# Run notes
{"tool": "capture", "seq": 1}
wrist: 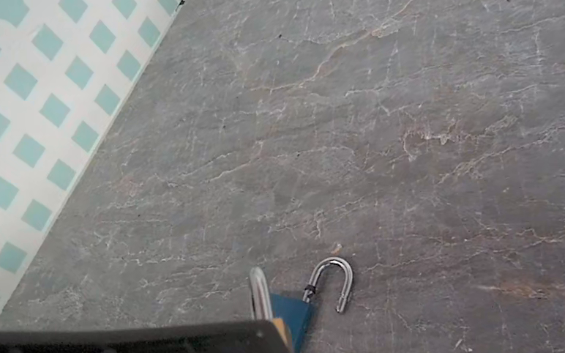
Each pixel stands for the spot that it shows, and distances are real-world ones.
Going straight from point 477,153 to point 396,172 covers 5.9 centimetres.
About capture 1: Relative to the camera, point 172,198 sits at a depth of 49.7 centimetres.
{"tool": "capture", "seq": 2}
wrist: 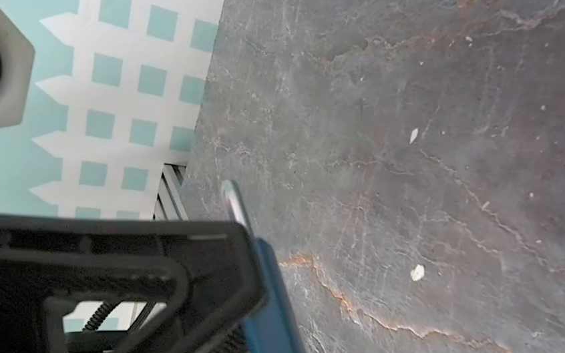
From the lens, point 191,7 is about 53.2 centimetres away.
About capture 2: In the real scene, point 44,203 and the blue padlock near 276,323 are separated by 54.2 centimetres, point to point.
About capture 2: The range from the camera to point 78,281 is 9.5 centimetres.
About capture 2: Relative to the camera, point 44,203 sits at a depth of 55.0 centimetres.
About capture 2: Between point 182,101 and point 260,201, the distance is 27.0 centimetres.
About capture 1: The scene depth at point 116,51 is 74.4 centimetres.
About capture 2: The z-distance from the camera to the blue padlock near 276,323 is 9.3 centimetres.
